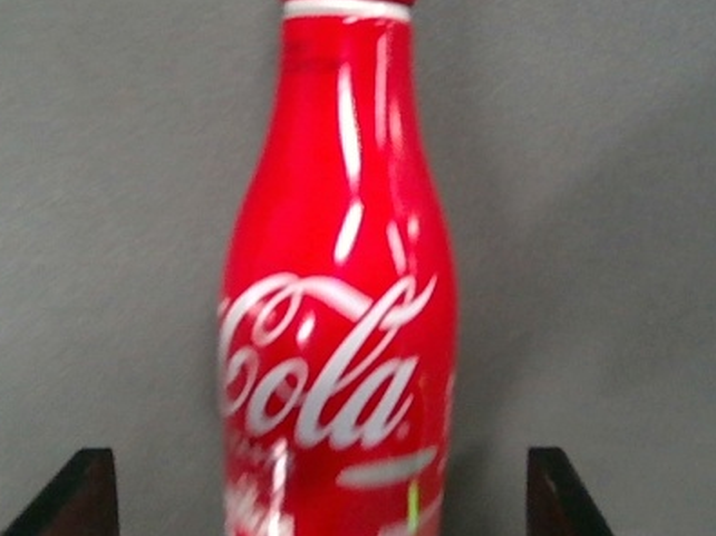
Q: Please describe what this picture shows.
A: The picture shows a glossy red Coca-Cola bottle with white lettering against a plain grey surface, with two dark gripper tips visible at the lower left and lower right.
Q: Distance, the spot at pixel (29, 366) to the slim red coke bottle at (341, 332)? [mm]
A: 97
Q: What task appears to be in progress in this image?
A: The gripper appears to be positioned to grasp a red Coca-Cola bottle.
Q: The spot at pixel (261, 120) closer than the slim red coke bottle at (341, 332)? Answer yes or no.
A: No.
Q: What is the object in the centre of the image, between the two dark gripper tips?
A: A red Coca-Cola bottle
